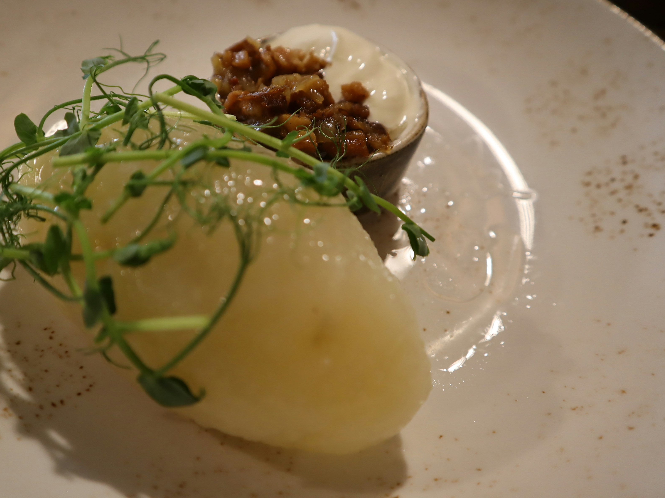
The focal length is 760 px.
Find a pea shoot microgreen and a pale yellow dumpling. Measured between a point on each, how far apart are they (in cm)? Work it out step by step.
Pea shoot microgreen: at (166, 171), depth ≈ 17.0 cm
Pale yellow dumpling: at (280, 312), depth ≈ 16.3 cm
Difference across the image ≈ 4.0 cm
Depth difference = 17.0 − 16.3 = 0.7 cm
Distance = √(difference across the image² + depth difference²) = √(4.0² + 0.7²) = 4.1 cm
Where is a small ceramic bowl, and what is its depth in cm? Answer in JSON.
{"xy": [399, 145], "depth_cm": 22.0}
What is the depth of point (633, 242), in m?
0.229
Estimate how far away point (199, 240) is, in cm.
16.3
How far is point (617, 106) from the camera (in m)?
0.258
